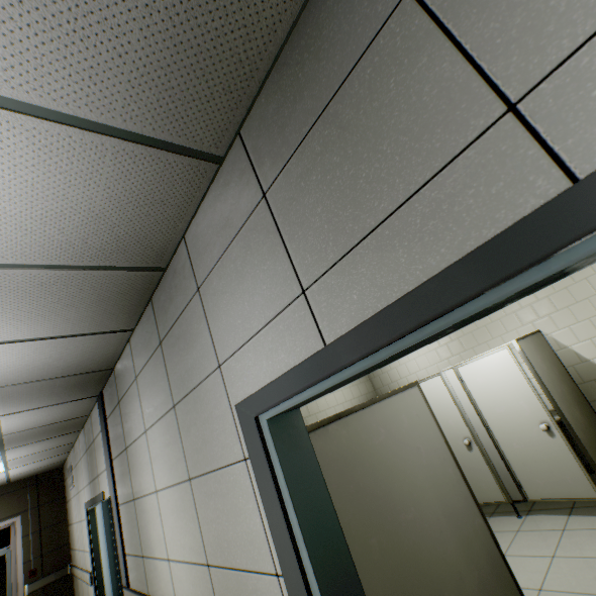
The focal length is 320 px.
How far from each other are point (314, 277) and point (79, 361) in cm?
301

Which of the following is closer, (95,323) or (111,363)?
(95,323)

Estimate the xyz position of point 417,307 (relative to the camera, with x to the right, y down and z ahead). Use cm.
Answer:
(32, 3, 86)

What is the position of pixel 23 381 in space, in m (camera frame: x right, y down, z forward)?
(-2.58, 0.78, 3.14)

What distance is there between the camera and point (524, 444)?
392cm

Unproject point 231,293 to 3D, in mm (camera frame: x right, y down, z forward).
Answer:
(-335, -24, 1662)

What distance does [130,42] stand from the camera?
109 cm

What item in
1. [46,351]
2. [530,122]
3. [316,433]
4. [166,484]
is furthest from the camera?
[46,351]

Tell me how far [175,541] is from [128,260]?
2066 millimetres

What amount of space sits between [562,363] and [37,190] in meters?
6.02

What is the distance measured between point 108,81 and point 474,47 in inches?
46.6

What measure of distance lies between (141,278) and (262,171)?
1366 millimetres

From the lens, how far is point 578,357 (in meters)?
4.43

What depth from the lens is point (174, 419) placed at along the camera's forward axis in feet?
7.72

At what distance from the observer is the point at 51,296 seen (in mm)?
2145

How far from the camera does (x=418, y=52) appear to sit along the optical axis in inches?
33.5

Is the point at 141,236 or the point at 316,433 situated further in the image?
the point at 141,236

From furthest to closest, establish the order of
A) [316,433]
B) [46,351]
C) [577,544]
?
1. [577,544]
2. [46,351]
3. [316,433]

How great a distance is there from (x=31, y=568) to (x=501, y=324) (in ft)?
35.4

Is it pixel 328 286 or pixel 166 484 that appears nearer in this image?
pixel 328 286

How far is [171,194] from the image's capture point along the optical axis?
68.0 inches

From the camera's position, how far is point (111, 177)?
1.51 metres

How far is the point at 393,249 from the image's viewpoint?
94 cm
